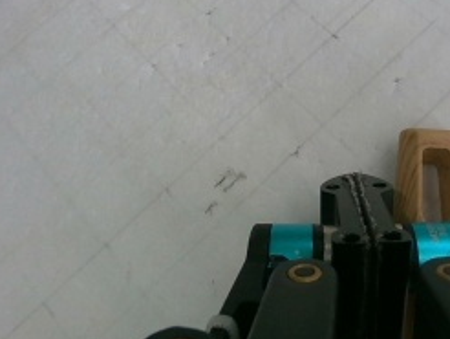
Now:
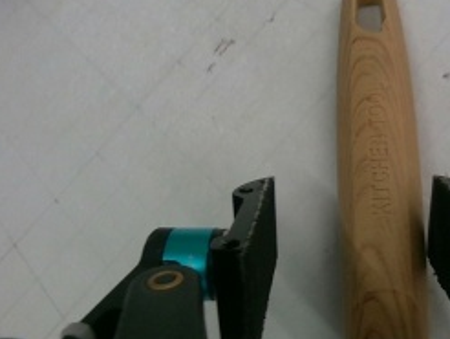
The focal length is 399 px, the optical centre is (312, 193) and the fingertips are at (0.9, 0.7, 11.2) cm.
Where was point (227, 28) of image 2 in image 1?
[236, 154]
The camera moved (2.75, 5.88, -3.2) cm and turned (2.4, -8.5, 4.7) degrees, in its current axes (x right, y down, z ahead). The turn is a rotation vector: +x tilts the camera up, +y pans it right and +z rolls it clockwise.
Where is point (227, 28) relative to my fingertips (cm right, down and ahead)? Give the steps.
Same point in image 1: (236, 154)
Lens distortion: small
With the camera's turn undone = (236, 154) rotated by (-2.4, 8.5, -4.7) degrees = (294, 175)
Parallax in y = 175 − 28 = 147 px
Pixels from centre = 175 − 193 = -18 px
Depth = (focal length × move down − pixels from centre × move ahead) ÷ parallax = (399 × 5.88 − (-18) × (-3.2)) ÷ 147 = (2346.12 − 57.6) ÷ 147 = 2288.52 ÷ 147 = 15.6 cm
Right of the camera = (x − centre x) × depth ÷ focal length = (227 − 312) × 15.6 ÷ 399 = -3.3 cm
Down from the camera = (y − centre y) × depth ÷ focal length = (28 − 193) × 15.6 ÷ 399 = -6.5 cm
From the fingertips = (right, down, depth) − fingertips = (-3.3, -6.5, 15.6) − (0.9, 0.7, 11.2) = (-4.2, -7.2, 4.4) cm
Would the fingertips close on that exact spot? no
